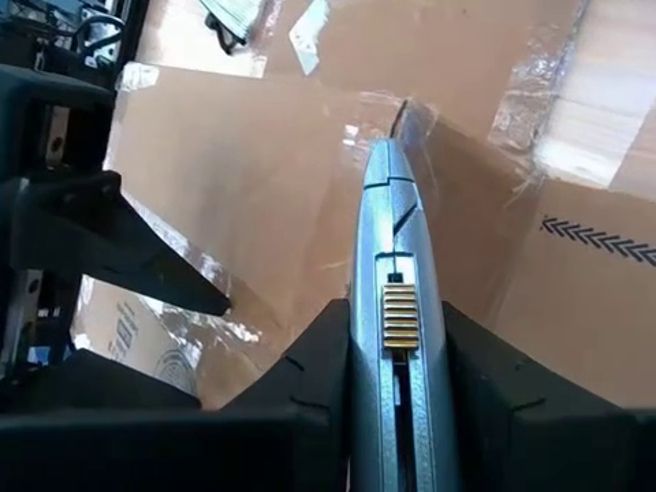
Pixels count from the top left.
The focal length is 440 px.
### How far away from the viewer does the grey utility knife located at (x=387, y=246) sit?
Estimated at 86 millimetres.

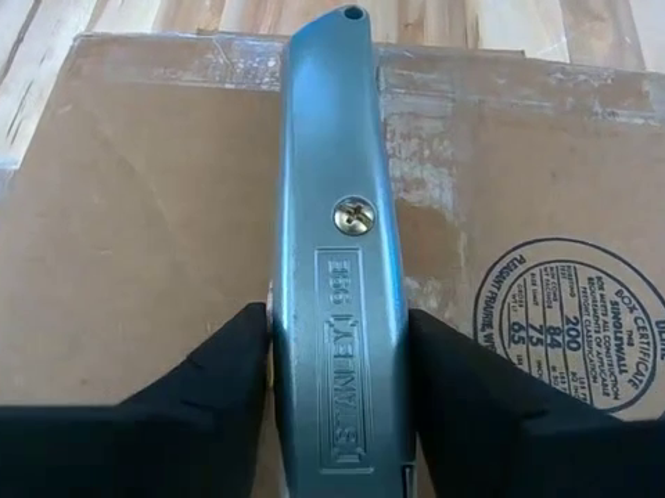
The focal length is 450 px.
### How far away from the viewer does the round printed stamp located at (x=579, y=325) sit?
Estimated at 116 millimetres.

